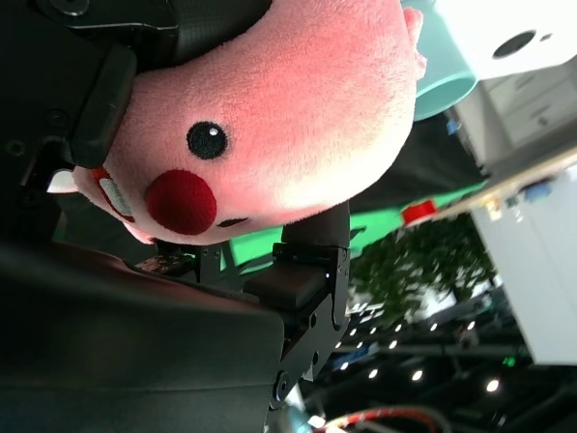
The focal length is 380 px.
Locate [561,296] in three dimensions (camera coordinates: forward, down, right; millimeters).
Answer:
(2145, 459, 1568)

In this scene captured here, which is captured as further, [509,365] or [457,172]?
[509,365]

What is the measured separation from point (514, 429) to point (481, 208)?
1593 mm

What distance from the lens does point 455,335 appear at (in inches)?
148.99

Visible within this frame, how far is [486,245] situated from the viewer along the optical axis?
2482 mm

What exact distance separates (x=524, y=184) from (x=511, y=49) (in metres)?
1.72

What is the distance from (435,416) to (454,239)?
6.882 feet

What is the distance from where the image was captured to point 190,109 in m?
0.08

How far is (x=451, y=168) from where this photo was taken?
3.231ft

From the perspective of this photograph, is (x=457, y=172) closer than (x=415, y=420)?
Yes

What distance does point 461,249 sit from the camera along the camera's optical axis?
446.4 cm

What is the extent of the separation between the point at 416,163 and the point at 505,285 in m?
1.94

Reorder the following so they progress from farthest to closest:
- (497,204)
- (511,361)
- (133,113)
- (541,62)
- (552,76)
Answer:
(511,361) → (497,204) → (552,76) → (541,62) → (133,113)

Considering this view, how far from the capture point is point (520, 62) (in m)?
0.60

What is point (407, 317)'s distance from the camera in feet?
15.06

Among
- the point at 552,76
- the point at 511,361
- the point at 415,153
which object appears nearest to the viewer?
the point at 415,153

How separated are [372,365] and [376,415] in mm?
588

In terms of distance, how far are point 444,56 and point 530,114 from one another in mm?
1801

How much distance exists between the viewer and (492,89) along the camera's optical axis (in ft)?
6.25

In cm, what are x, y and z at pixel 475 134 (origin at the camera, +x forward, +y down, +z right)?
(201.4, -43.8, 99.9)

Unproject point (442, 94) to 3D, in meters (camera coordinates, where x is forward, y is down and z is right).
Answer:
(0.380, -0.123, 0.155)

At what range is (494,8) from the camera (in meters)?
0.43

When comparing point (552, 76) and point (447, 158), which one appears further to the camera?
point (552, 76)
